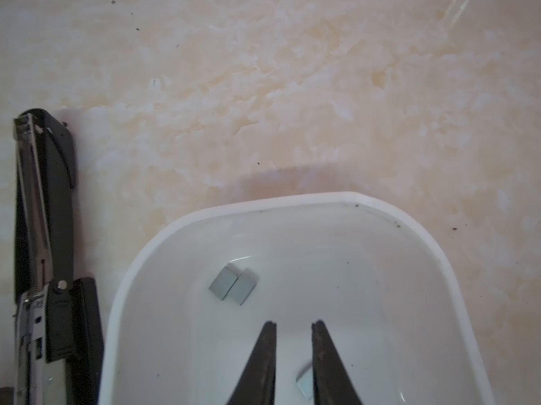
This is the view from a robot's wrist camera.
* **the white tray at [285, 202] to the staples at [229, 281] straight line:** 80mm
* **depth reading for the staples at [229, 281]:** 171mm
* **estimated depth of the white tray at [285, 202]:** 123mm
